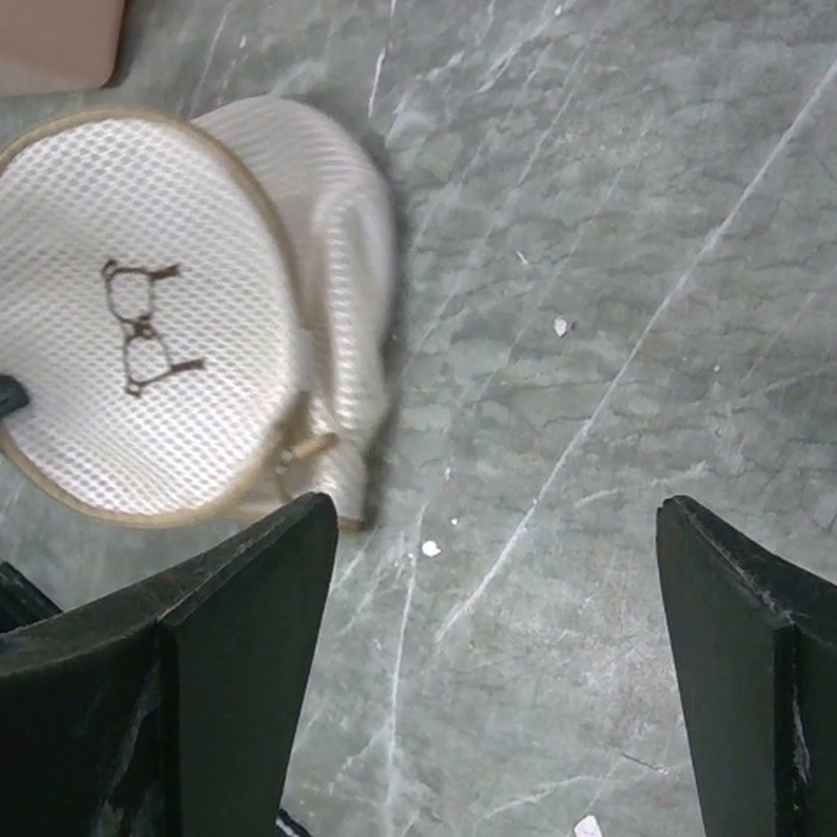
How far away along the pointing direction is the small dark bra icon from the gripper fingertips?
It's 0.13 meters.
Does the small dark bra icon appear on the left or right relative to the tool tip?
The small dark bra icon? left.
